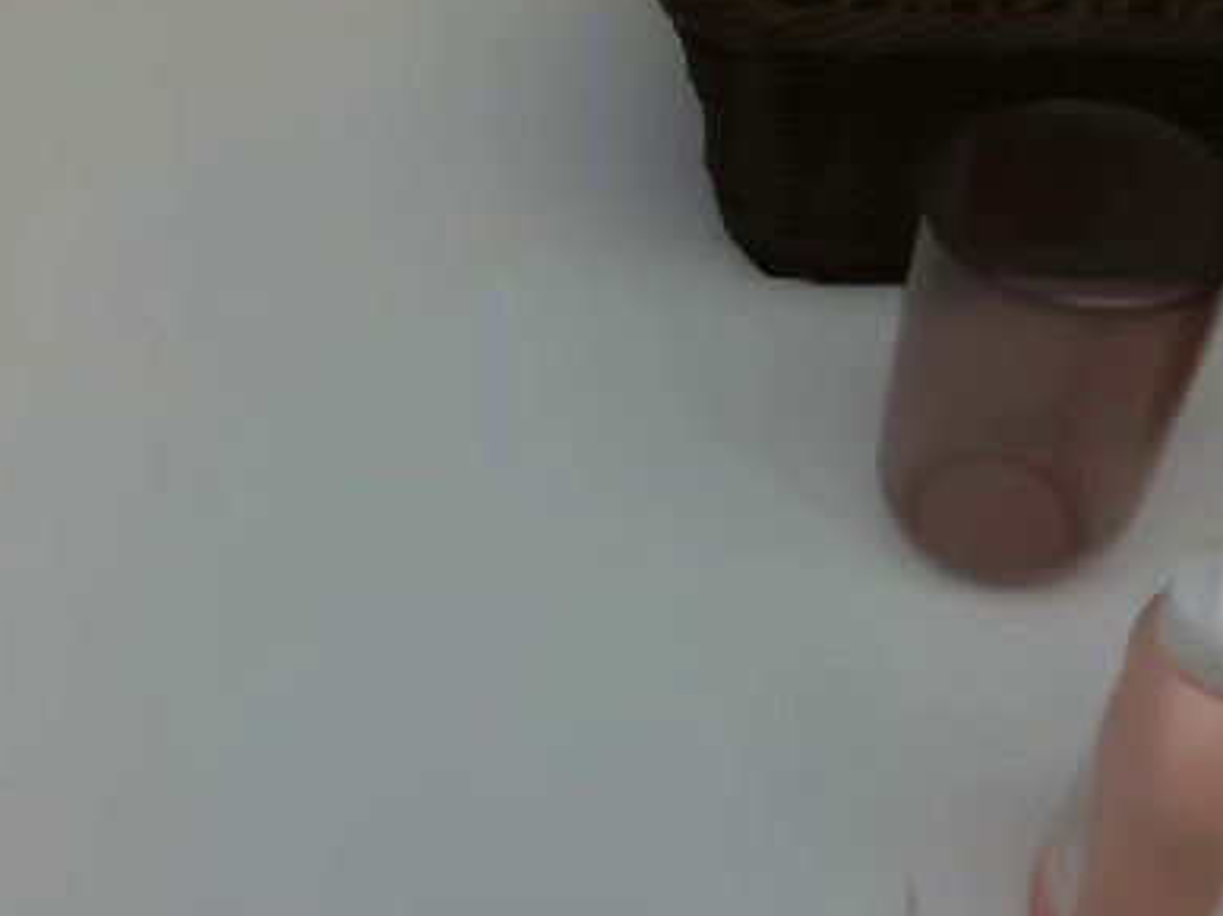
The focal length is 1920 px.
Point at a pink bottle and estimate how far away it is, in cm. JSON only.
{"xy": [1211, 699], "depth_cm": 33.1}
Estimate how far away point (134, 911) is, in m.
0.421
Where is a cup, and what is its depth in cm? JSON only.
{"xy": [1085, 235], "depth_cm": 40.1}
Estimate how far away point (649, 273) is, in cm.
53.4
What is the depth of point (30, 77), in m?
0.585
